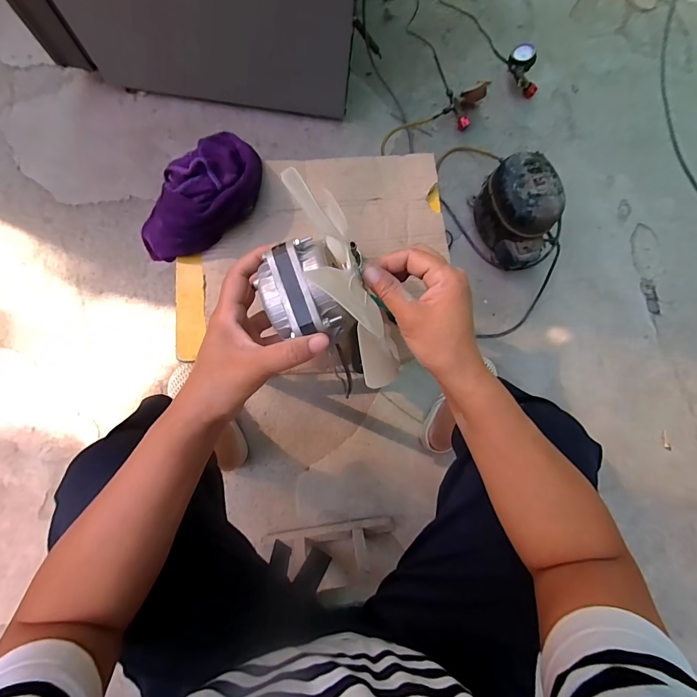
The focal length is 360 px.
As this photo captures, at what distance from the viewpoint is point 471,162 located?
0.969 metres

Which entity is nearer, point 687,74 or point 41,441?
point 41,441

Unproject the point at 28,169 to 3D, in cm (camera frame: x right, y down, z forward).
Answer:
(-78.0, -43.6, 88.0)

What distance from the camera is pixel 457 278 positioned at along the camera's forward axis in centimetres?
29.1

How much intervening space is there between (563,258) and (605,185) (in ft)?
0.856

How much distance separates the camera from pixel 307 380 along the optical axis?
2.821 ft

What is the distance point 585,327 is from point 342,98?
0.833 metres

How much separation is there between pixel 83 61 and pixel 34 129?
213mm

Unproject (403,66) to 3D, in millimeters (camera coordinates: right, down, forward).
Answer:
(154, -786, 1006)

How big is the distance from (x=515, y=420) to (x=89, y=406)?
2.938 feet

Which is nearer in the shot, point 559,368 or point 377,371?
point 377,371

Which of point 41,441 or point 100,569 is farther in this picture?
point 41,441

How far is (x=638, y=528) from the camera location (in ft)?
2.861

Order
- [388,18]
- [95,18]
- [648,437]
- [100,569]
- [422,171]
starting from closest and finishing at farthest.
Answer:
[100,569] < [422,171] < [95,18] < [648,437] < [388,18]

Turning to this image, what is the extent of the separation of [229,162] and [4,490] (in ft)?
2.903

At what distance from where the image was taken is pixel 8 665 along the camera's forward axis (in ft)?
0.758

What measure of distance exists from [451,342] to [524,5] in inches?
51.25

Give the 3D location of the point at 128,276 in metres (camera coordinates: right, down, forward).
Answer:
(-0.527, -0.174, 0.865)

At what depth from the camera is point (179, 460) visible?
288 millimetres

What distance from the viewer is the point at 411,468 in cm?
85.0

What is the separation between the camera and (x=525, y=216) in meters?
0.766

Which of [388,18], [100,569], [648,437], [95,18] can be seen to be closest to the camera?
[100,569]

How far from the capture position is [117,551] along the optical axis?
27.9 cm
